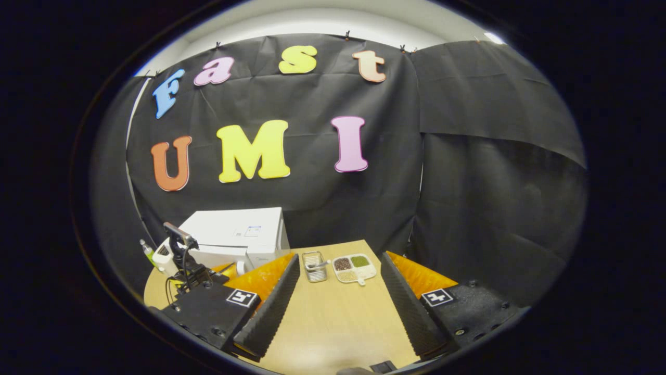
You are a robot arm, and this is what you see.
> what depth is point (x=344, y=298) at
45.4 centimetres
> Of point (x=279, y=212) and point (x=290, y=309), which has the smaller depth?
Point (x=290, y=309)
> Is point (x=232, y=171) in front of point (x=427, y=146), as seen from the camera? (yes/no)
Yes
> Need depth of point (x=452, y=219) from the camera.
70.9 centimetres
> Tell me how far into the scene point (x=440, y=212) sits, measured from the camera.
78.5 centimetres
